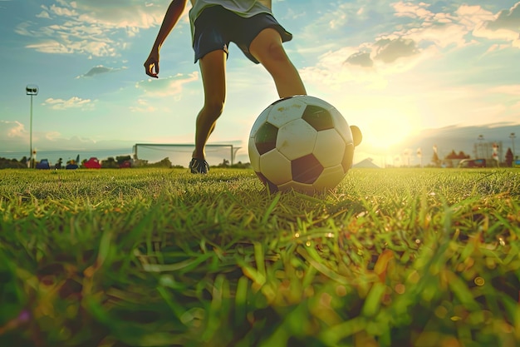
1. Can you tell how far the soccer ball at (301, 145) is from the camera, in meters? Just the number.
1.096
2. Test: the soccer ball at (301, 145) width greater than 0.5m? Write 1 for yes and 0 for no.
0
